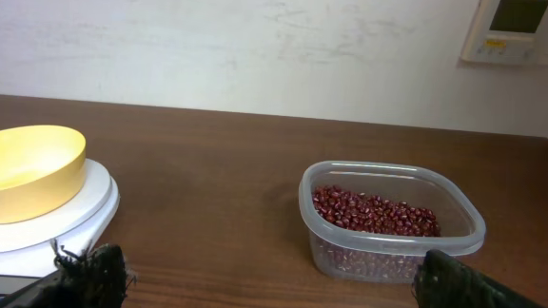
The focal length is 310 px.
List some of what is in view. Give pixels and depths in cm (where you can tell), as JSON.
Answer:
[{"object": "pale-yellow bowl", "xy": [24, 172], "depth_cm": 32.9}, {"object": "clear plastic container", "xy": [392, 256]}, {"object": "wall thermostat", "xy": [518, 23], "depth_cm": 52.2}, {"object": "white scale", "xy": [98, 202], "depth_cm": 31.3}]

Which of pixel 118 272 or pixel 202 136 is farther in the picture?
pixel 202 136

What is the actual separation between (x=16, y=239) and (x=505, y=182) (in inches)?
24.37

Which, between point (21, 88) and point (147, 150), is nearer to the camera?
point (147, 150)

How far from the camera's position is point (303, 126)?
1.957ft

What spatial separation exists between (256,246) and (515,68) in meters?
0.591

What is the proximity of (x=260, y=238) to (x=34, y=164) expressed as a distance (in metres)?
0.258

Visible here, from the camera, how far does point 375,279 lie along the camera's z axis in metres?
0.286

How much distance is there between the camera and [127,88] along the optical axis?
611 mm

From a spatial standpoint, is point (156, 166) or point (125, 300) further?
point (156, 166)

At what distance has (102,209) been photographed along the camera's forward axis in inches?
12.61

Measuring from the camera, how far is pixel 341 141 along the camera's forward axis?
555 mm

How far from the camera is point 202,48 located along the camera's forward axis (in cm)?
56.9

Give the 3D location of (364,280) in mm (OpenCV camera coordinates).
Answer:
(85, 119, 290)

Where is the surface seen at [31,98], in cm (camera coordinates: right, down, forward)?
(-48.9, -11.2, 61.7)

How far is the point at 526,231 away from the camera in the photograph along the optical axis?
14.96 inches

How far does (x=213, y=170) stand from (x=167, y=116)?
0.701 feet

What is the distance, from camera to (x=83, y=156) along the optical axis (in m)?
0.306
